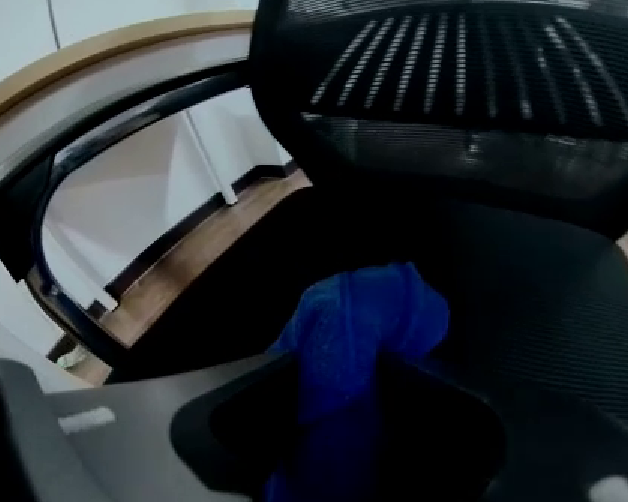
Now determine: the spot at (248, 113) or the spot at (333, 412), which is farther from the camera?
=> the spot at (248, 113)
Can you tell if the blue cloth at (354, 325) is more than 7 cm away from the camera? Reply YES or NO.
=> YES
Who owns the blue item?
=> I can't tell from the photo who owns it.
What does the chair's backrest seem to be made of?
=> It seems to be made of mesh with a plastic frame.
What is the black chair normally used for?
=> Sitting on
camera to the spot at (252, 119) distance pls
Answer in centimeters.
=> 131.1 cm
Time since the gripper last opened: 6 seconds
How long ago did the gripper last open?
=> 6 seconds ago
